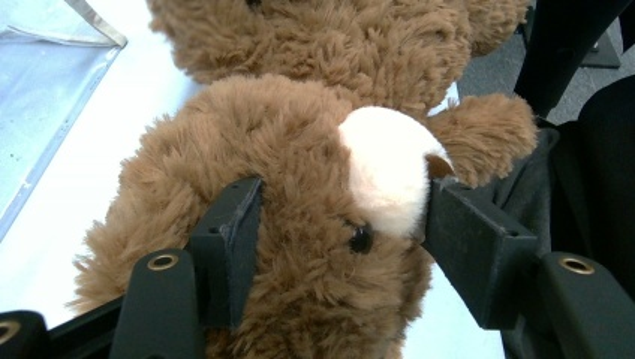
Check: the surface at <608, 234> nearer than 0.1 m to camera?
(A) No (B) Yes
A
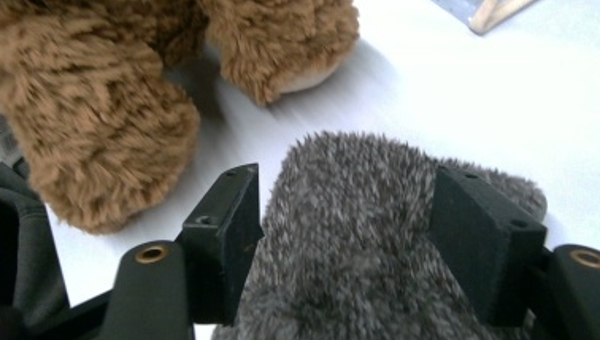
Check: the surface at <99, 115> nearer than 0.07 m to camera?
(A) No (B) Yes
A
